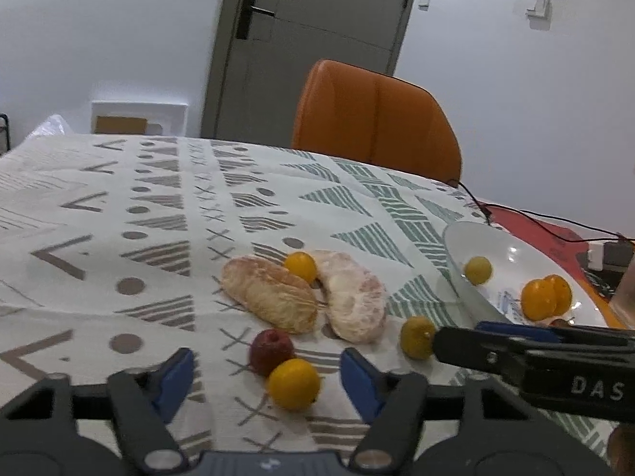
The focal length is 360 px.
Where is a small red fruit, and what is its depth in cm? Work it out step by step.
Location: (271, 351)
Opposite edges: (249, 365), (288, 336)
Size in the image = √((288 - 249)² + (365 - 336)²) = 49 px
Real size ≈ 2.6 cm
Distance = focal length · real size / size in the image = 360 · 2.6 / 49 = 19.1 cm
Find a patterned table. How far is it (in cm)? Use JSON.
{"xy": [32, 218], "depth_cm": 24.8}
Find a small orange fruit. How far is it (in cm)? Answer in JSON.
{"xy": [293, 384], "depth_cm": 16.1}
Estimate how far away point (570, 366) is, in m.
0.09
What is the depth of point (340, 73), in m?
0.70
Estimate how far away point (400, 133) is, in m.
0.80
